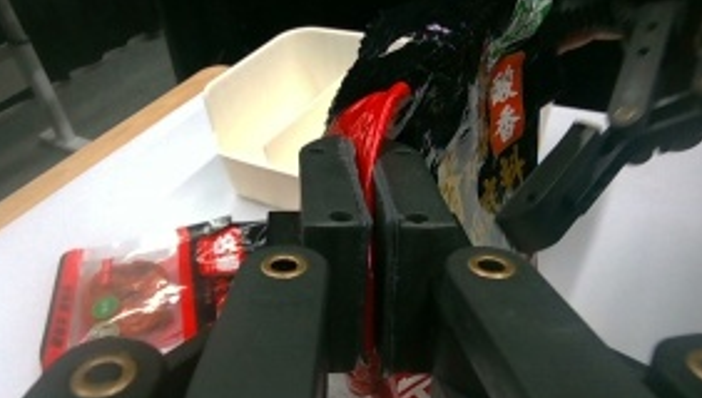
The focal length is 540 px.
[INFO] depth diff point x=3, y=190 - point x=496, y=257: 1.60 m
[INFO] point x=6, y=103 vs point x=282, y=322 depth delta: 1.98 m
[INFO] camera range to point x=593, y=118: 0.49 m
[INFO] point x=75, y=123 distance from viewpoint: 1.96 m
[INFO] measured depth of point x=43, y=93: 1.68 m
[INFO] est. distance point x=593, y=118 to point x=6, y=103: 2.24 m
